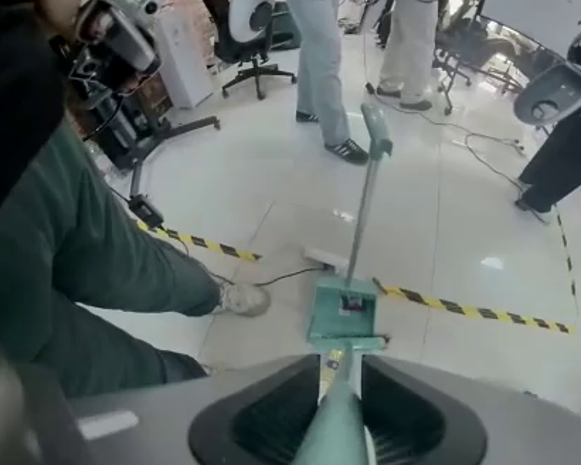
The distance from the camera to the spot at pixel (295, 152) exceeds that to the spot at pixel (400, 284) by 49.7 cm.
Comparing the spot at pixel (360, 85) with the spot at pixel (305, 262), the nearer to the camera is the spot at pixel (305, 262).
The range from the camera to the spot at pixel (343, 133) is 109.1 cm.
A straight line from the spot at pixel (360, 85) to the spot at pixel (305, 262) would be 176.3 cm long.
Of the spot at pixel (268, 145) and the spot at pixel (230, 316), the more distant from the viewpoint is the spot at pixel (268, 145).
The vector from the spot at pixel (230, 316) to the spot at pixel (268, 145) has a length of 100.6 cm.
